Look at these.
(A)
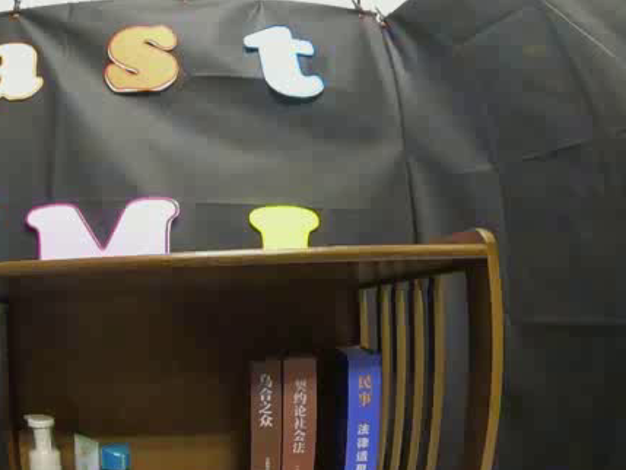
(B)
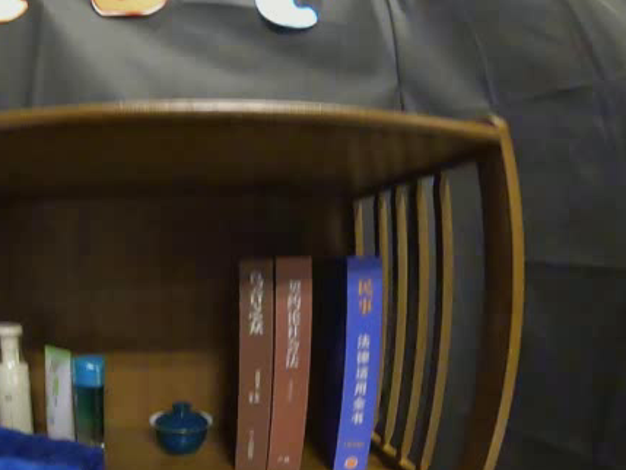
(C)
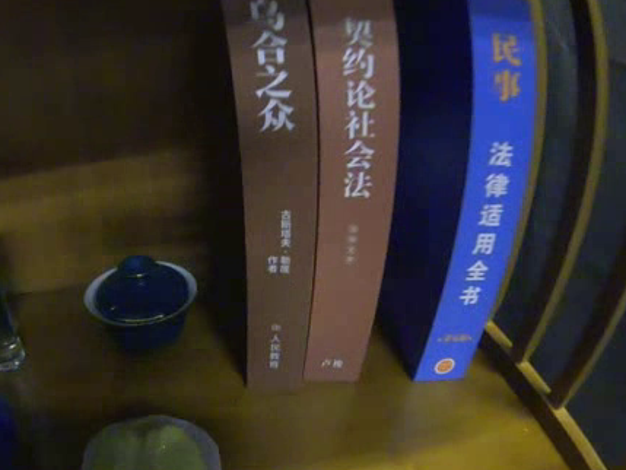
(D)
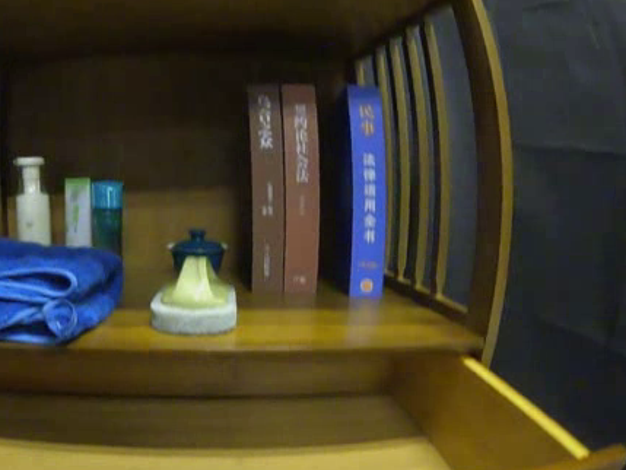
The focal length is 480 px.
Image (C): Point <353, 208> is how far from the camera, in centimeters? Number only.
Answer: 24.0
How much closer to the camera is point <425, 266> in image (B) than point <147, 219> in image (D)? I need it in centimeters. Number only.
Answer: 13.9
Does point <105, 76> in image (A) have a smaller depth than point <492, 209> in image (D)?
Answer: No
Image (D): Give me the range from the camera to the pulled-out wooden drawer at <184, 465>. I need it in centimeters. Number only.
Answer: 33.7
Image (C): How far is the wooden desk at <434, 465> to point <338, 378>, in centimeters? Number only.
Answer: 9.4
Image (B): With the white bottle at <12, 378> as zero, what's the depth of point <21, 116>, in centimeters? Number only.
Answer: -15.9
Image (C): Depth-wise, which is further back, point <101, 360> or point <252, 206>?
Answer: point <101, 360>
